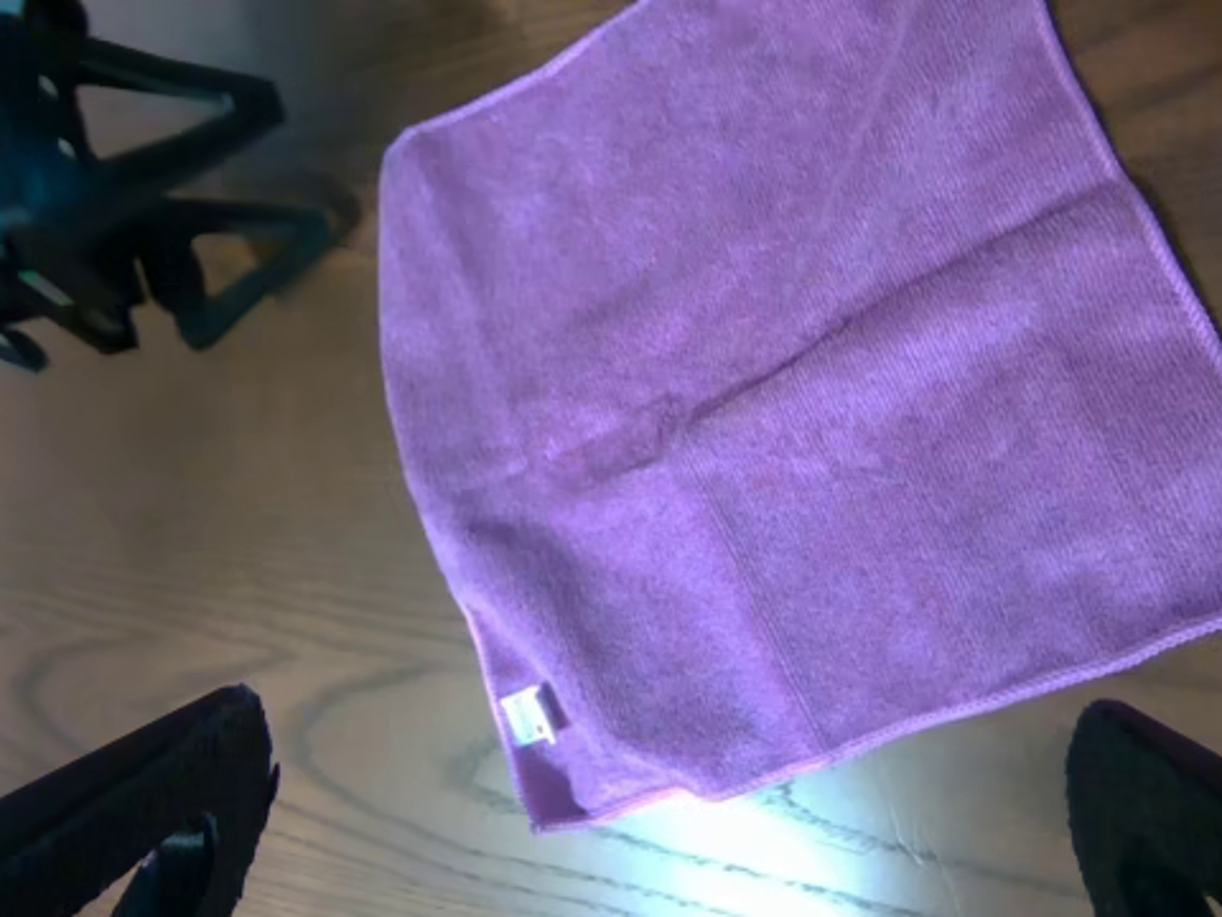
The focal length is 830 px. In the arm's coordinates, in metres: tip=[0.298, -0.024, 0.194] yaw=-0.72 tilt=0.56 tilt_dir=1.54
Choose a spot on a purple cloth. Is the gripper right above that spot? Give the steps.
Purple cloth: pixel (849, 482)
Where the gripper would land: (883, 556)
Gap right in the picture ≈ -0.012 m
Gap up in the picture ≈ 0.026 m
Picture right, in the arm's axes = (cos(yaw), sin(yaw)) = (cos(-0.72), sin(-0.72)) = (0.752, -0.659)
Picture up, in the arm's axes = (-sin(yaw), cos(yaw)) = (0.659, 0.752)
Move = gap right * picture right + gap up * picture up = -0.012 * (0.752, -0.659) + 0.026 * (0.659, 0.752) = (0.008, 0.027) m
Target = tip + move = (0.298, -0.024) + (0.008, 0.027) = (0.306, 0.003) m
Length of the move = sqrt(0.008^2 + 0.027^2) = 0.028 m
Lined up (within 0.02 m)? 0.028 >= 0.02, so no
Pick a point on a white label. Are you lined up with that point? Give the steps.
White label: pixel (525, 704)
Where the gripper would land: (883, 556)
Gap right in the picture ≈ -0.141 m
Gap up in the picture ≈ -0.068 m
Picture right, in the arm's axes = (cos(yaw), sin(yaw)) = (cos(-0.72), sin(-0.72)) = (0.752, -0.659)
Picture up, in the arm's axes = (-sin(yaw), cos(yaw)) = (0.659, 0.752)
Move = gap right * picture right + gap up * picture up = -0.141 * (0.752, -0.659) + (-0.068) * (0.659, 0.752) = (-0.151, 0.042) m
Target = tip + move = (0.298, -0.024) + (-0.151, 0.042) = (0.147, 0.018) m
Length of the move = sqrt((-0.151)^2 + 0.042^2) = 0.157 m
Lined up (within 0.02 m)? 0.157 >= 0.02, so no
